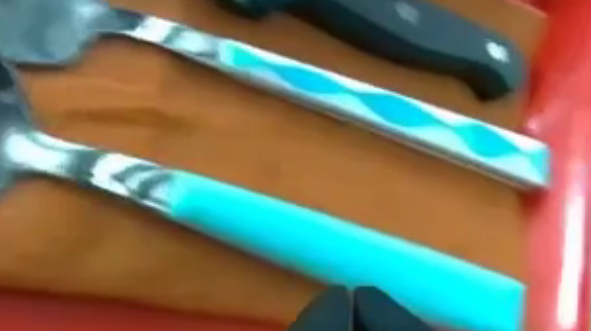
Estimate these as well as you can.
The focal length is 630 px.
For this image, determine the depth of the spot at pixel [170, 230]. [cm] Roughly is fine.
Estimated at 13 centimetres.
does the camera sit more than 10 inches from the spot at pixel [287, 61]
no
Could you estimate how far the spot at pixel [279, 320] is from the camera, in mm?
I'd estimate 150 millimetres.
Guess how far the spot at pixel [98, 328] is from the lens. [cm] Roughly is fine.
I'd say 13 centimetres.
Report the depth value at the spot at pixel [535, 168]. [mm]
It's about 207 millimetres away.
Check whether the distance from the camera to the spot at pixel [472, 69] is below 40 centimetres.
yes
